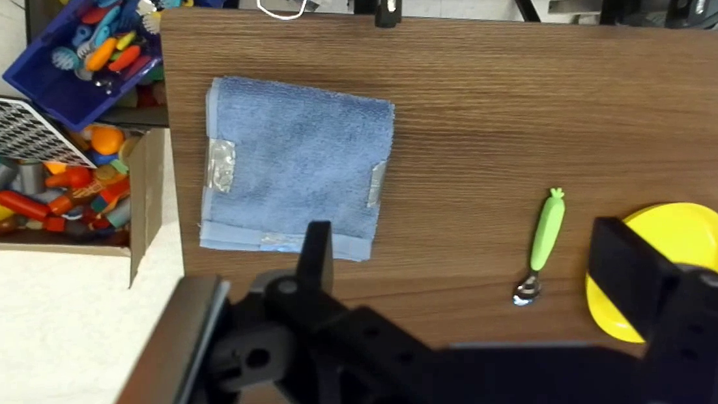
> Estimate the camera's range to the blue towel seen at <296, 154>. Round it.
42 centimeters
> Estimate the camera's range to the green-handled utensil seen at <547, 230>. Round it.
50 centimeters
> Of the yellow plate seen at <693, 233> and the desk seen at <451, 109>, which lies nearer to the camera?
the desk
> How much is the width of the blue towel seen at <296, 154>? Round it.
16 centimeters
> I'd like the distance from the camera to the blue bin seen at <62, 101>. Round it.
78 centimeters
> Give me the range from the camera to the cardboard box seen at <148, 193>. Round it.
97 centimeters
